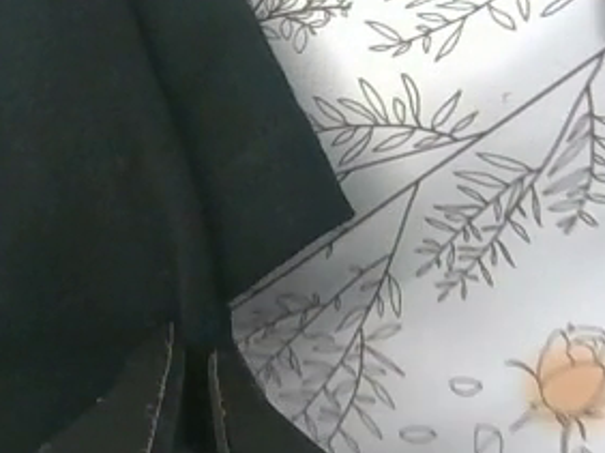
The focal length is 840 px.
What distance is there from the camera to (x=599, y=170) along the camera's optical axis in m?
0.163

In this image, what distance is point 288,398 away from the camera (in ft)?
0.622

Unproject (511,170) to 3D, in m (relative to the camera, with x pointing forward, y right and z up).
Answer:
(0.167, 0.039, 0.011)

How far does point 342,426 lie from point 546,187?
6.7 cm

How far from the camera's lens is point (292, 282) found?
183 millimetres

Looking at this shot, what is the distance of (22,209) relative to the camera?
188 mm

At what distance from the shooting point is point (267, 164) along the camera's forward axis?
7.00 inches

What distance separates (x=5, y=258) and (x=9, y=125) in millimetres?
32

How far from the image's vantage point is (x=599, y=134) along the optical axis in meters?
0.162

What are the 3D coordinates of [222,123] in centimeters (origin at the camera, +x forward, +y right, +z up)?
(17.8, -1.7, 2.2)

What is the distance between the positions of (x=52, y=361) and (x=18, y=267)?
25 mm

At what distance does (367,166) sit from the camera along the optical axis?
0.566 feet

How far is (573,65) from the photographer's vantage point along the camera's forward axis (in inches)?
6.28

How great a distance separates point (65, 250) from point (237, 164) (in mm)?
45

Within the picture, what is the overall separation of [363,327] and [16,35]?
0.323 ft

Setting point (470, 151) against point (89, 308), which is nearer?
point (470, 151)

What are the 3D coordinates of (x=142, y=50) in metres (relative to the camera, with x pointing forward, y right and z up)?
(0.176, -0.034, 0.037)

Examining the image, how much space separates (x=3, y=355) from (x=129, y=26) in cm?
8.6

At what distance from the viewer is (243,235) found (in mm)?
182

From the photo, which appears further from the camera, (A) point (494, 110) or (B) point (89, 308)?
(B) point (89, 308)
